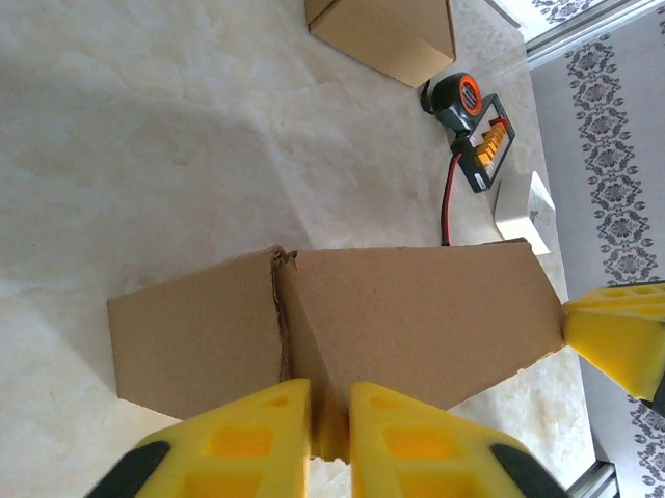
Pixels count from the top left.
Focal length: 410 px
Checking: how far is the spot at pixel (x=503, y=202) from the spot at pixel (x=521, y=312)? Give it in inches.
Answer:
14.7
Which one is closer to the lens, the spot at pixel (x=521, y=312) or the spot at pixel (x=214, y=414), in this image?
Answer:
spot at pixel (x=214, y=414)
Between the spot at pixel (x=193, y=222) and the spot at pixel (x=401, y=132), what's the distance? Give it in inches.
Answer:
9.8
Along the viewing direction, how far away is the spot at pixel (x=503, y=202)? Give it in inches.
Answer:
20.1
